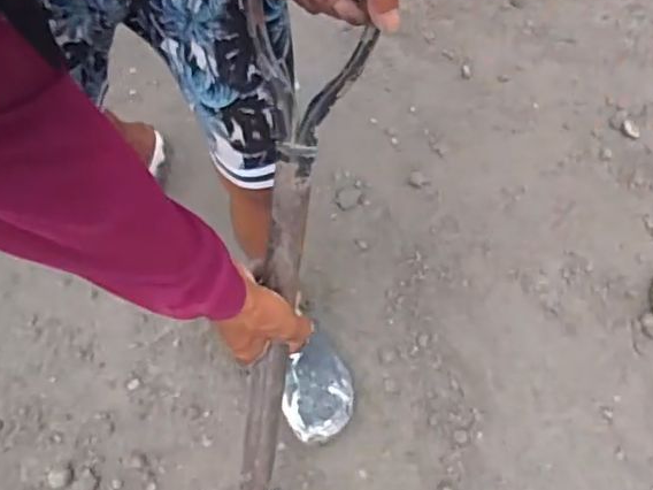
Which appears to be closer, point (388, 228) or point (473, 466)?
point (473, 466)

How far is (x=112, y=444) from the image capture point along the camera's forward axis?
3.552 ft

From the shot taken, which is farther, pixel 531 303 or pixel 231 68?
pixel 531 303

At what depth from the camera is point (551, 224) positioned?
3.998 ft

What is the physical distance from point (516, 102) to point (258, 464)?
957mm

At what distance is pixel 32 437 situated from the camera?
3.607ft

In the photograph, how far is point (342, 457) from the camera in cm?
105.2

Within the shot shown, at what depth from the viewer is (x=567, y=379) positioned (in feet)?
3.59

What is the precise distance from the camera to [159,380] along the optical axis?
1125 millimetres

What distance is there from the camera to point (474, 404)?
3.550ft

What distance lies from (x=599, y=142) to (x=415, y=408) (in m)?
0.65

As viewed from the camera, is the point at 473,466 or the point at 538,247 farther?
the point at 538,247

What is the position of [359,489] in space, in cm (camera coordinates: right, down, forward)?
(4.9, 36.9, 103.5)

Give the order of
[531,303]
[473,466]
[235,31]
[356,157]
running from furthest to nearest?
[356,157]
[531,303]
[473,466]
[235,31]

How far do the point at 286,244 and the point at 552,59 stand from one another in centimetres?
106.2

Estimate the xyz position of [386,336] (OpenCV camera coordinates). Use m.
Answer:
(0.099, 0.150, 1.119)

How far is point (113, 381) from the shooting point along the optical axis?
1.13 meters

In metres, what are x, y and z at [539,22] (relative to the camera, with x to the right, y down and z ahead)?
(0.473, -0.494, 1.492)

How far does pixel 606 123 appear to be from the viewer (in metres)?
1.33

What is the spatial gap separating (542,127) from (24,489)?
111.9 centimetres

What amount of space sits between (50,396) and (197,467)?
11.10 inches

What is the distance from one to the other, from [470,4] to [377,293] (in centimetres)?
76.7

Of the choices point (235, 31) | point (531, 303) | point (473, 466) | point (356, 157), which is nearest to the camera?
point (235, 31)
